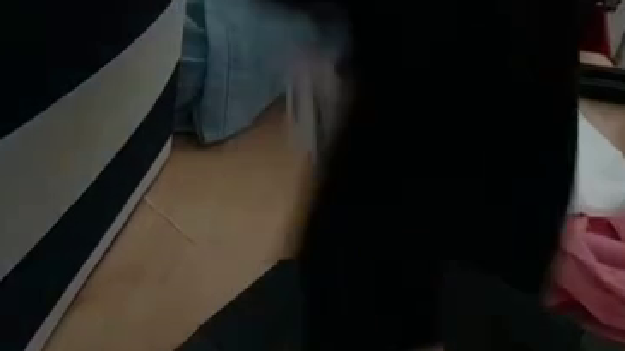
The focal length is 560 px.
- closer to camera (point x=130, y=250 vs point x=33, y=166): Point x=33, y=166
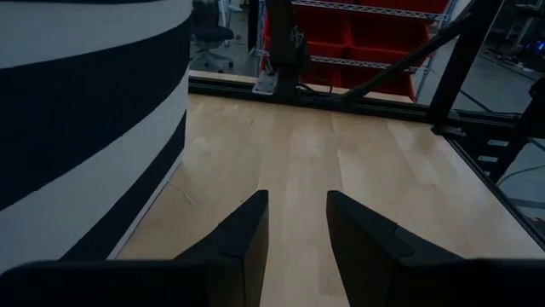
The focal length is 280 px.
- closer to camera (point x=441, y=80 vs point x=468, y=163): Point x=468, y=163
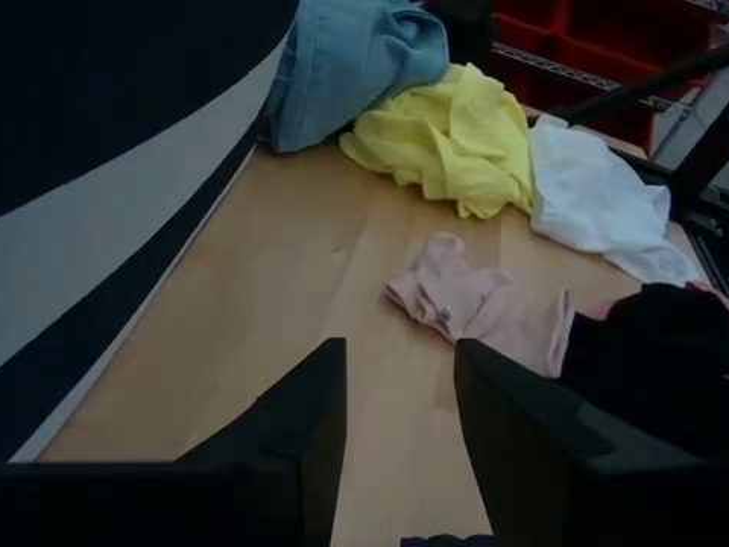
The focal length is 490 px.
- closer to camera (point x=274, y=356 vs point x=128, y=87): Point x=128, y=87
